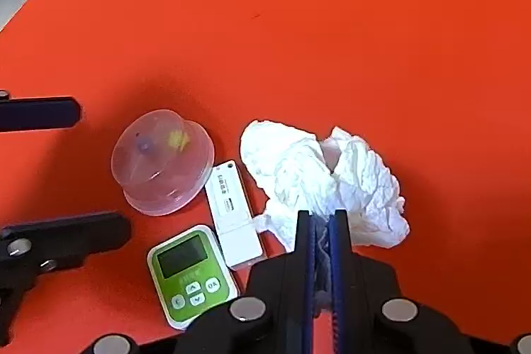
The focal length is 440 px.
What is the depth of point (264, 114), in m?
0.255
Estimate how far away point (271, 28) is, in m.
0.296
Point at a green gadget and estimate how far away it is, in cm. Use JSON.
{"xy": [193, 279], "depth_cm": 19.6}
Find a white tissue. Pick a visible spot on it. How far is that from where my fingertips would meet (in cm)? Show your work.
Where the fingertips would meet: at (320, 237), depth ≈ 12.9 cm
White tissue: at (303, 174), depth ≈ 12.9 cm
Ahead = object depth - fingertip depth = 12.9 - 12.9 = 0.0 cm
Right of the fingertips ≈ -0.5 cm
Down from the fingertips ≈ -2.0 cm
Total distance = √(ahead² + right² + down²) = √(0.0² + (-0.5)² + (-2.0)²) = 2.1 cm
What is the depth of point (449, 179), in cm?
21.1
